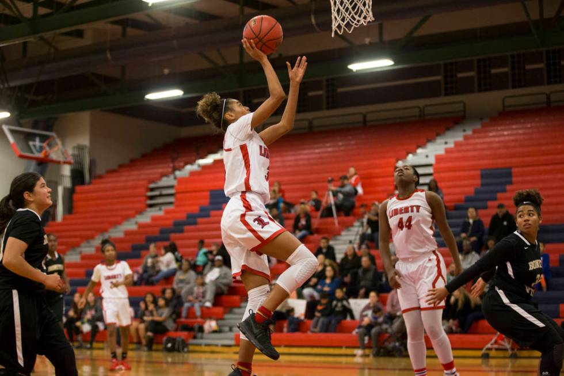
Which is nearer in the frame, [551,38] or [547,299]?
[547,299]

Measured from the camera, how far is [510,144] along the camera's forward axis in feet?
61.3

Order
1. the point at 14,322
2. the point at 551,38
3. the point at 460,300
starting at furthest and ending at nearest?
the point at 551,38 > the point at 460,300 > the point at 14,322

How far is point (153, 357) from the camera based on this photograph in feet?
43.2

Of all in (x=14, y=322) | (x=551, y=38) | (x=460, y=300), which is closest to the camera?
(x=14, y=322)

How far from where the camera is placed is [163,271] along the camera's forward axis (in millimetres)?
16984

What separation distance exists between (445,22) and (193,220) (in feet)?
32.0

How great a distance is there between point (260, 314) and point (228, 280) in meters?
10.9

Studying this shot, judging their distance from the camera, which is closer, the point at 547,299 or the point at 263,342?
the point at 263,342

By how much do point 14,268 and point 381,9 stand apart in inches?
403

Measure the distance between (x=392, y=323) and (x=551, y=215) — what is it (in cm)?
515

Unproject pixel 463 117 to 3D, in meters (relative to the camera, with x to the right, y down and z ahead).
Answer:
(5.57, -2.15, 22.39)

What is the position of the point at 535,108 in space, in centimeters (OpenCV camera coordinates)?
(723, -227, 2083)

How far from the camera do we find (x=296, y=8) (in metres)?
14.4

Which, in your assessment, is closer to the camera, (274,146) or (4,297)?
(4,297)

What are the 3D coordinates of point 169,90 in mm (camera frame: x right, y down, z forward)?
(-2955, -2569, 19172)

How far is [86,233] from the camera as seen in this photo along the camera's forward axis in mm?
22438

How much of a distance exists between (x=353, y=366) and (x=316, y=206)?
7305mm

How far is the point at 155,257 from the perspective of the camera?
17.4m

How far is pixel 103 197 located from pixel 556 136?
14.0 m

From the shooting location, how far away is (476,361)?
445 inches

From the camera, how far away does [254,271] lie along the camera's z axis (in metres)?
5.33

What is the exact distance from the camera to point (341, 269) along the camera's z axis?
14312mm
